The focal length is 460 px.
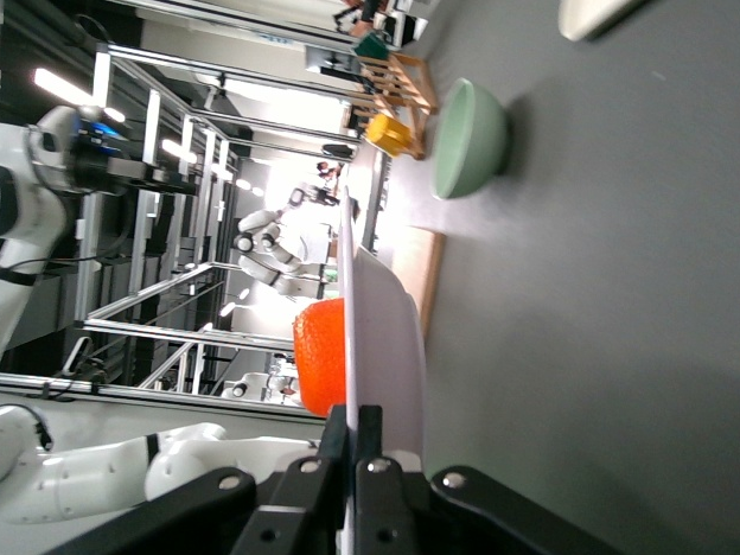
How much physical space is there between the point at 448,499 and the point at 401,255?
0.827 metres

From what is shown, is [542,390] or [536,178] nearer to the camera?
[542,390]

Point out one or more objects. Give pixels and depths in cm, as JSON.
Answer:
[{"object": "orange", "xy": [320, 352], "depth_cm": 21.7}, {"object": "thin plate", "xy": [387, 329], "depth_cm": 18.2}]

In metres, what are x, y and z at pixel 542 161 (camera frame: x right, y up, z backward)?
(0.154, 0.103, -0.406)

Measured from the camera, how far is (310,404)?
0.732ft

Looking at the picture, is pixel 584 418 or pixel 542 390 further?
pixel 542 390

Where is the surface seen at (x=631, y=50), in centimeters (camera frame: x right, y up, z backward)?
(17.5, 15.2, -30.1)

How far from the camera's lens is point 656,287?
248 mm

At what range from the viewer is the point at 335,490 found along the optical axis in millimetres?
123

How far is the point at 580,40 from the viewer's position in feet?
1.216

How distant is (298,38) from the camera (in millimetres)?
1359

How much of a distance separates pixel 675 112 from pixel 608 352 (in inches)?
5.66

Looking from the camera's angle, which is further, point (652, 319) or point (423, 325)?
point (423, 325)

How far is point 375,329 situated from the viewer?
7.00 inches

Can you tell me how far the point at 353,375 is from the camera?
0.518ft

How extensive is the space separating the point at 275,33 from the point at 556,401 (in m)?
1.376

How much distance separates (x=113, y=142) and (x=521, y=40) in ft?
1.931

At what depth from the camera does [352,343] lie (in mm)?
158
